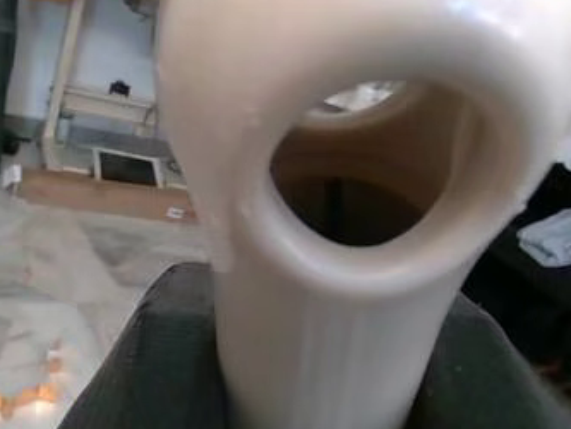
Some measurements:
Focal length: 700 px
[request] How distant is the cream broom handle at column 362, row 126 from the spot at pixel column 366, row 181?
[reply] 0.2 inches
[request] need distance the spot at pixel column 223, row 354 to the spot at pixel column 126, row 345
[reply] 0.5 inches
[request] Is the spot at pixel column 323, row 43 at less than 1 inch from the camera? Write 1 for yes and 0 for no.
[reply] 0
[request] Estimate the distance that separates the spot at pixel column 189, row 357 and the spot at pixel column 213, row 366.
[reply] 0.1 inches
